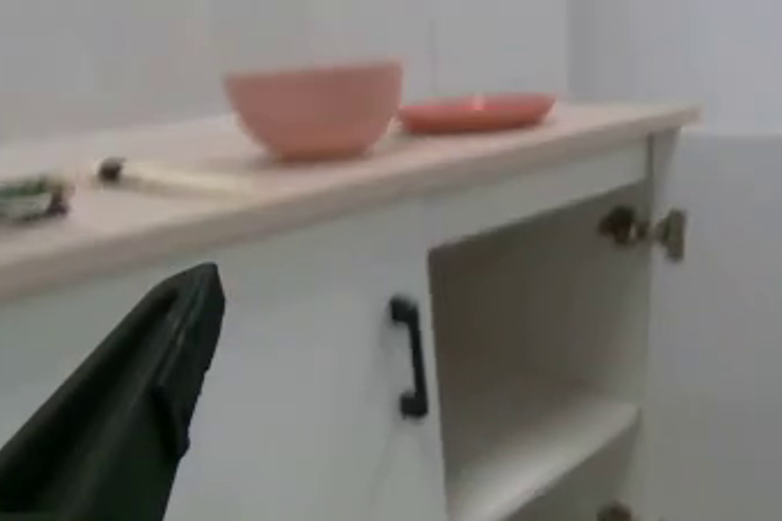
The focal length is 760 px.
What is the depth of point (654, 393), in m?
0.944
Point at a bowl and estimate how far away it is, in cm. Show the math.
Pixel: (315, 113)
Opposite edges: (240, 120), (397, 106)
Span in pixels = √((397 - 240)² + (120 - 106)²) = 158 px
Real span ≈ 12.6 cm
Depth = focal length · real span / span in pixels = 760 · 12.6 / 158 = 60.6 cm
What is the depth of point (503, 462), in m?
0.853
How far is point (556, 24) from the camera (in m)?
1.596
